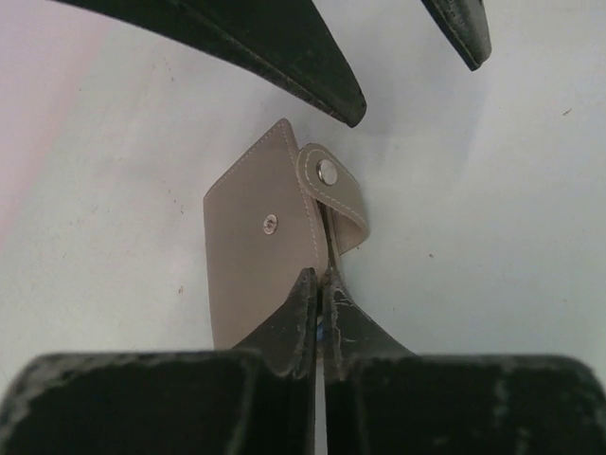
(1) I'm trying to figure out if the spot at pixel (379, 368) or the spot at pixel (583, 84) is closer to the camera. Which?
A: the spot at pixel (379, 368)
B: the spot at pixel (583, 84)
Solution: A: the spot at pixel (379, 368)
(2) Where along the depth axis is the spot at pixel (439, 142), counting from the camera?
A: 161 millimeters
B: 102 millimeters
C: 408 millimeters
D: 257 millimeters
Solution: A: 161 millimeters
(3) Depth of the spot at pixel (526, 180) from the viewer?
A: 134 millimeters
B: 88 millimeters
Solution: A: 134 millimeters
